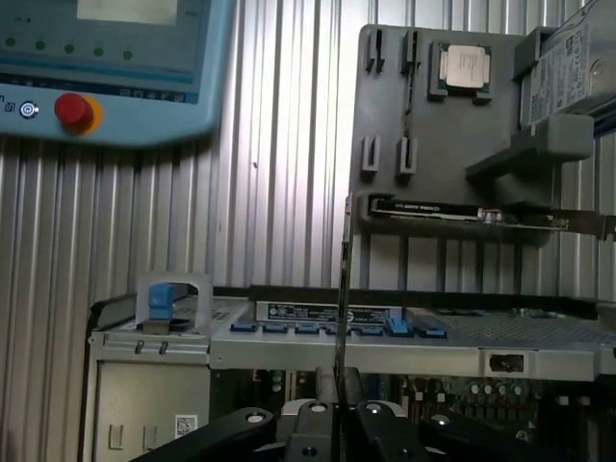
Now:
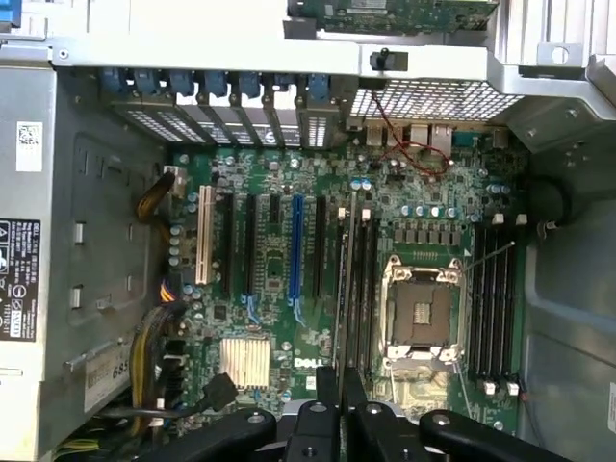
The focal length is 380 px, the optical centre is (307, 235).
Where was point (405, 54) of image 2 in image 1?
[521, 357]
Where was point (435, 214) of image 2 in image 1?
[502, 392]
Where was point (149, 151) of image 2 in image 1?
hidden
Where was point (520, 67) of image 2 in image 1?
[613, 348]
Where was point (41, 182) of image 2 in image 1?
out of view
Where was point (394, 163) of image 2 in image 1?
hidden
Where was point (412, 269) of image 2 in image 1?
hidden
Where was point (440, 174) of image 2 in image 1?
hidden
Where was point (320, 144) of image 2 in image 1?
hidden
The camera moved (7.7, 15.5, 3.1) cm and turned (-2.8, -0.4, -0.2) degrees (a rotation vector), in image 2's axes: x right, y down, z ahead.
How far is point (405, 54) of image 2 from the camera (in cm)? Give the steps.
In image 1: (521, 357)
Lens distortion: small
Corrected for the turn = (521, 357) rotated by (2.8, 0.4, 0.2) degrees = (521, 338)
Shift in y = 338 − 54 = 284 px
Pixels from centre = 338 − 235 = 103 px
Depth = (focal length × move down − pixels from centre × move ahead) / shift = (380 × 15.5 − 103 × 3.1) / 284 = (5890 − 319.3) / 284 = 5570.7 / 284 = 19.6 cm
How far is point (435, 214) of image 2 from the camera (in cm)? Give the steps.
In image 1: (502, 392)
Lens distortion: small
Corrected for the turn = (502, 392) rotated by (2.8, 0.4, 0.2) degrees = (501, 372)
Shift in y = 372 − 214 = 158 px
Pixels from centre = 372 − 235 = 137 px
Depth = (focal length × move down − pixels from centre × move ahead) / shift = (380 × 15.5 − 137 × 3.1) / 158 = (5890 − 424.7) / 158 = 5465.3 / 158 = 34.6 cm
